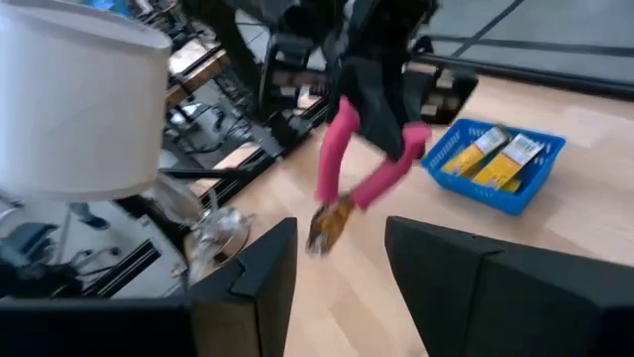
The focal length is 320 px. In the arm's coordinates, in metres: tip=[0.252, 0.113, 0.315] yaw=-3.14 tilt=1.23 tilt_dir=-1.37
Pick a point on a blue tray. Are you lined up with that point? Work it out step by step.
Blue tray: pixel (507, 199)
Where the gripper would land if lowered straight down: below the picture
Gap right in the picture ≈ 0.103 m
Gap up in the picture ≈ 0.217 m
Picture right, in the arm's axes = (cos(yaw), sin(yaw)) = (cos(-3.14), sin(-3.14)) = (-1.000, -0.002)
Picture up, in the arm's axes = (-sin(yaw), cos(yaw)) = (0.002, -1.000)
Move = gap right * picture right + gap up * picture up = 0.103 * (-1.000, -0.002) + 0.217 * (0.002, -1.000) = (-0.103, -0.217) m
Target = tip + move = (0.252, 0.113) + (-0.103, -0.217) = (0.149, -0.104) m
Length of the move = sqrt((-0.103)^2 + (-0.217)^2) = 0.240 m
Lined up (within 0.02 m)? 0.240 >= 0.02, so no
